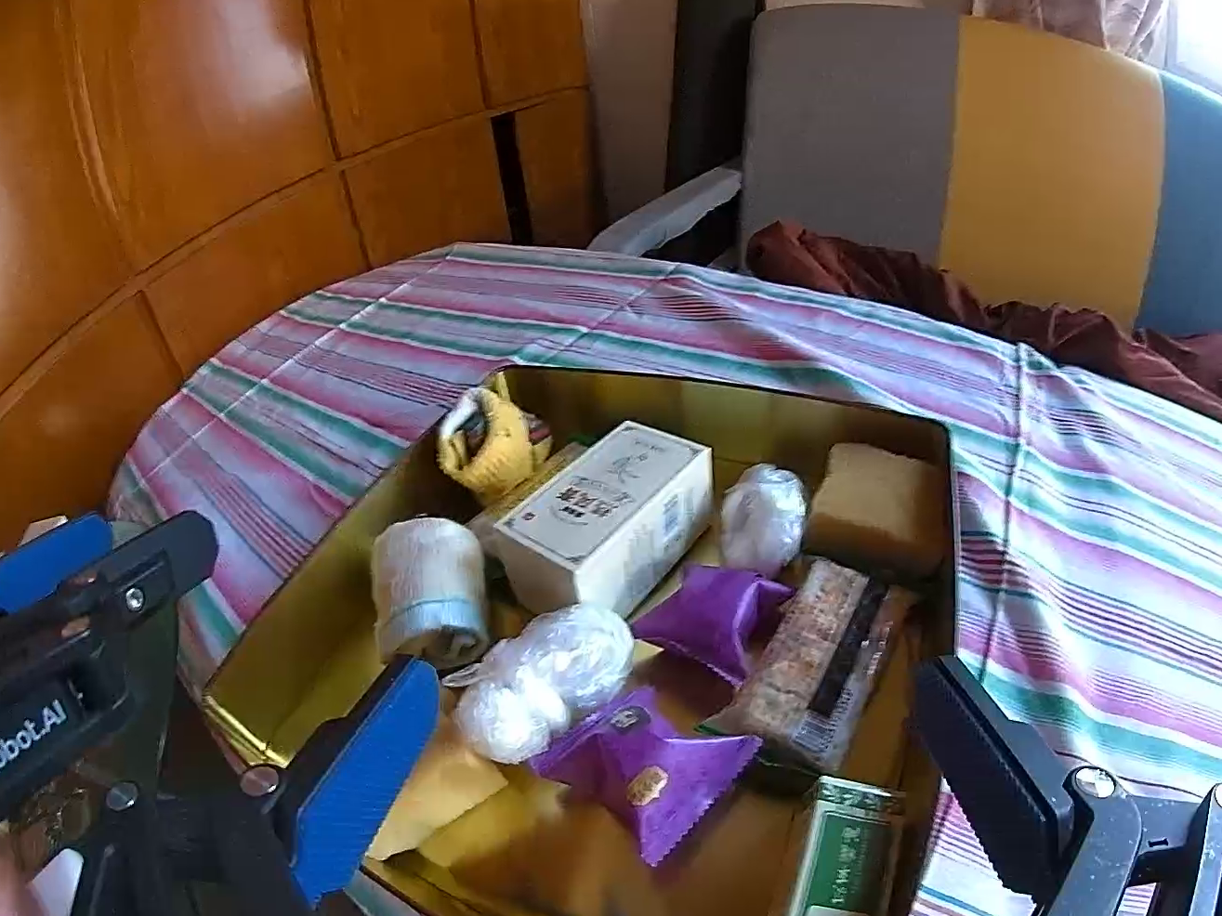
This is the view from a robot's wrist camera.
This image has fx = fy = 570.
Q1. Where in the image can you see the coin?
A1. I can't see the coin here.

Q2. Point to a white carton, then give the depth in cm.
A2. (604, 519), 23.1 centimetres

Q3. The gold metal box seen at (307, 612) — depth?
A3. It's about 22.8 centimetres away.

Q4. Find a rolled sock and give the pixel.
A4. (427, 589)

